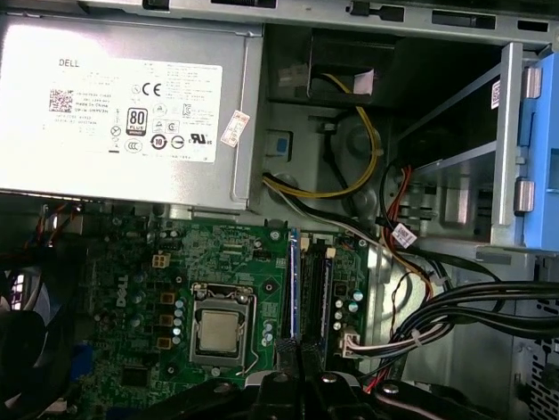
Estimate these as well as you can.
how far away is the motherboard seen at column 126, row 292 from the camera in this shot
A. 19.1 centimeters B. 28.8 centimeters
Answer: B.
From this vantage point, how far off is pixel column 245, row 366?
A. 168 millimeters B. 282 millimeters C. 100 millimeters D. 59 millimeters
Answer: B.
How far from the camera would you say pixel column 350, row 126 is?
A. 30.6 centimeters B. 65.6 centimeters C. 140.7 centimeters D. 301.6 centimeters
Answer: A.
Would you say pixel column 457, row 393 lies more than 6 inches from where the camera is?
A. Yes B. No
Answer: A.
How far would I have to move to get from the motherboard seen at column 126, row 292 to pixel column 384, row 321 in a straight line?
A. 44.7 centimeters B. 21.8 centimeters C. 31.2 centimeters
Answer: B.
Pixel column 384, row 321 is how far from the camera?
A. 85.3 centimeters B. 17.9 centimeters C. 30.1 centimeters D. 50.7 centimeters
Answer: C.
